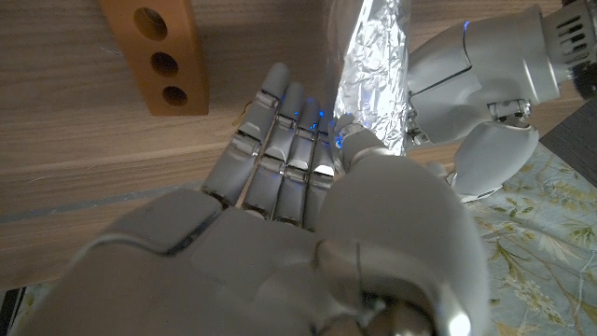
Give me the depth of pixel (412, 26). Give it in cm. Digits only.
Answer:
24.5
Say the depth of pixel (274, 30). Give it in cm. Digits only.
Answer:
21.2
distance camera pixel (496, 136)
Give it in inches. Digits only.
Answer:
6.3
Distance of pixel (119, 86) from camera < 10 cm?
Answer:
no
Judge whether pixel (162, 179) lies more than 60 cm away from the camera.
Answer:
no
